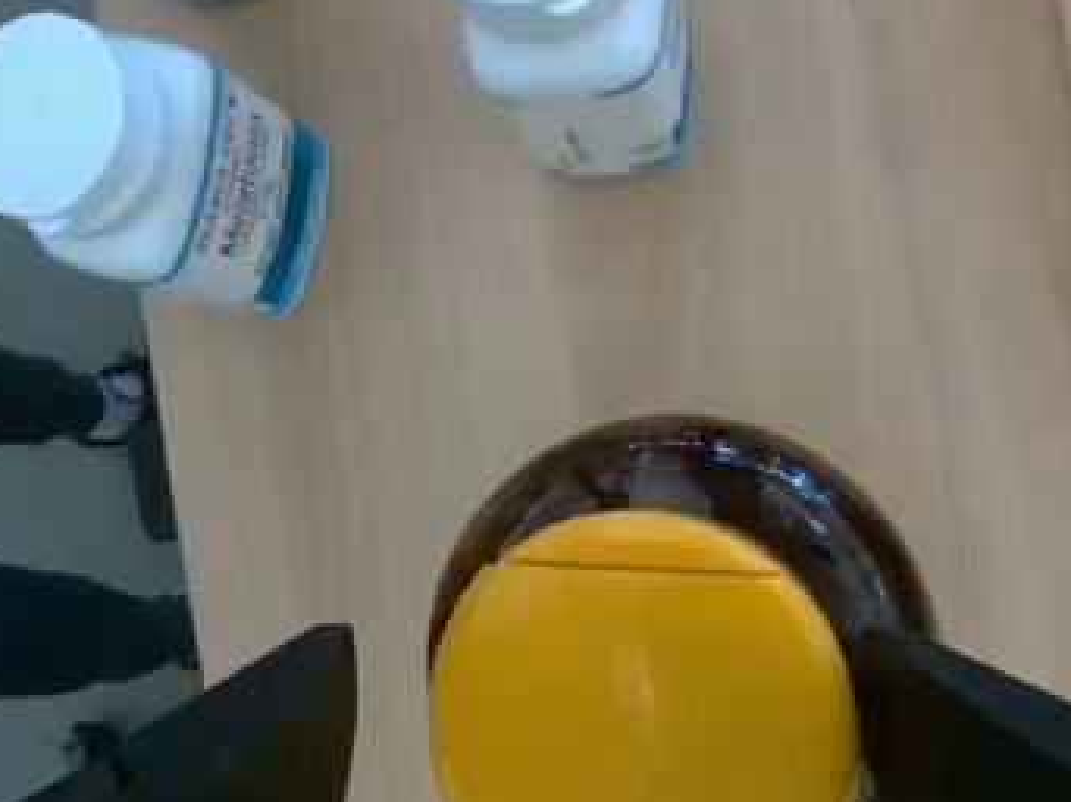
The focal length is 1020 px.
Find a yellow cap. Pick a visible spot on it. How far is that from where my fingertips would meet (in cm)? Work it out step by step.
Where the fingertips would meet: pixel (620, 662), depth ≈ 10.9 cm
Yellow cap: pixel (646, 715), depth ≈ 9.9 cm
Forward = object depth - fingertip depth = 9.9 - 10.9 = -1.0 cm
Right of the fingertips ≈ 0.2 cm
Down from the fingertips ≈ 0.4 cm
Total distance = √(forward² + right² + down²) = √((-1.0)² + 0.2² + 0.4²) = 1.1 cm
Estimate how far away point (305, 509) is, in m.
0.265
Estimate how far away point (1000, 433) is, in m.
0.356
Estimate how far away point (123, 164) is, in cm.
19.1
